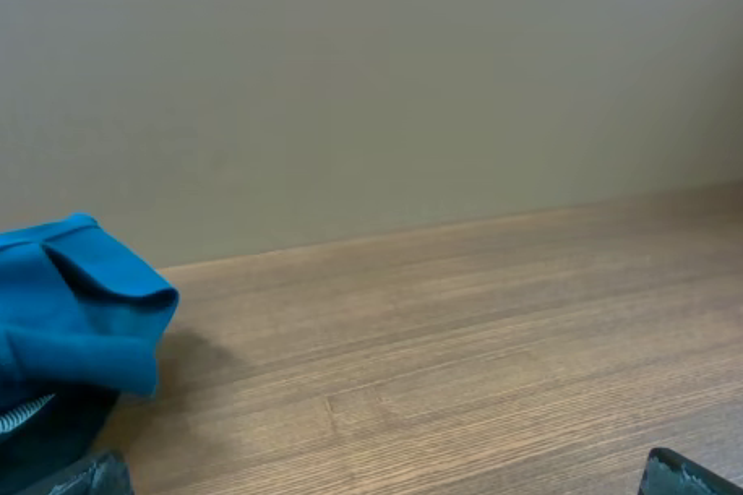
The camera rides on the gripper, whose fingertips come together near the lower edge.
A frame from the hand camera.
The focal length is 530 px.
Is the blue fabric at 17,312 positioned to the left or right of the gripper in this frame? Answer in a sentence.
Compared with the jaws, the blue fabric at 17,312 is off to the left.
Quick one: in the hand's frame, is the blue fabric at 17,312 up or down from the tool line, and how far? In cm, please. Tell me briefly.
Move the gripper 6.1cm down.
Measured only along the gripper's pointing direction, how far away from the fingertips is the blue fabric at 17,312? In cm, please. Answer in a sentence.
The forward offset of the blue fabric at 17,312 from the gripper's fingertips along the gripper's pointing direction is 17.3cm.
